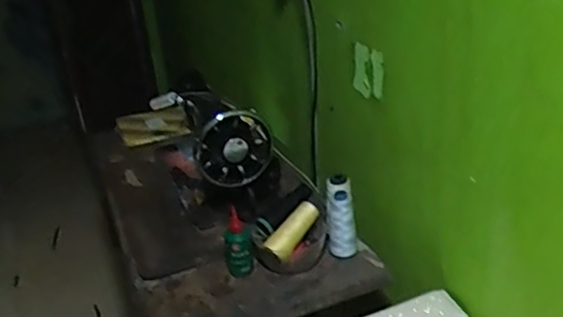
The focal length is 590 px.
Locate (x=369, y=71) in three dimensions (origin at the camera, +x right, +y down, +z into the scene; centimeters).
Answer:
(13.7, -13.5, 92.4)

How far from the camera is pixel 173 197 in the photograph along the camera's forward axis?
1.143m

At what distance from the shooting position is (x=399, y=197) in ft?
3.088

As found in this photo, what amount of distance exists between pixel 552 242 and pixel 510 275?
0.103m

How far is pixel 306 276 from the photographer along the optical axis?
3.113 ft

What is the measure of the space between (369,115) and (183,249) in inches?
15.24

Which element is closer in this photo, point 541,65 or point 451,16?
point 541,65

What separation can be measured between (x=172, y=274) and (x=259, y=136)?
27.0 cm

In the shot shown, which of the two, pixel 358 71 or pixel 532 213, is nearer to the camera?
pixel 532 213

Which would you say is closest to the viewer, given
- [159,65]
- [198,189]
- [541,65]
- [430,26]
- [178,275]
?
[541,65]

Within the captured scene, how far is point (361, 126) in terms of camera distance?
1018mm

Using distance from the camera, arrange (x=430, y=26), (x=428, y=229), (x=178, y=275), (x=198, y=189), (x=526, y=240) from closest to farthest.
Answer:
(x=526, y=240) < (x=430, y=26) < (x=428, y=229) < (x=178, y=275) < (x=198, y=189)

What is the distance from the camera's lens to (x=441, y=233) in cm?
85.0

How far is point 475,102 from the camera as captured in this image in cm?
72.2

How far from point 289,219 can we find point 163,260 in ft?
0.770

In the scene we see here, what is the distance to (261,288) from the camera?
36.65 inches

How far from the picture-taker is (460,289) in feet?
2.793

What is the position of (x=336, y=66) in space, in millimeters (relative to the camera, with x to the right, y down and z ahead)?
(94, -158, 1022)

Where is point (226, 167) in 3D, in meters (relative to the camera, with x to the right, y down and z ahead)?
(-0.091, 0.014, 0.987)

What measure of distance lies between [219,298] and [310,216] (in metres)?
0.193

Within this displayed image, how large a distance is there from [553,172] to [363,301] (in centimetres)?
40.5

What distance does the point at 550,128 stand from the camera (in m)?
0.613
